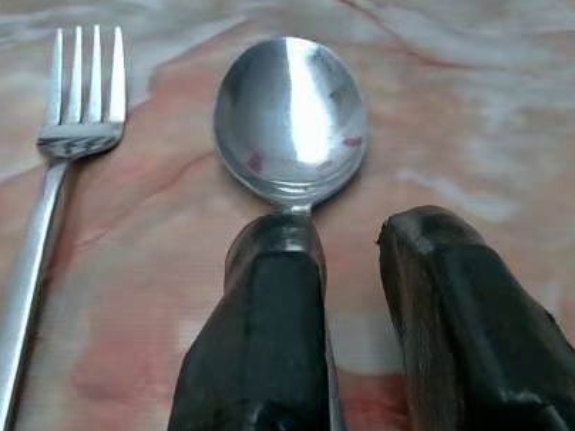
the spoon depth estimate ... 158 mm
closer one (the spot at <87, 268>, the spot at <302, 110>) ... The spot at <87, 268>
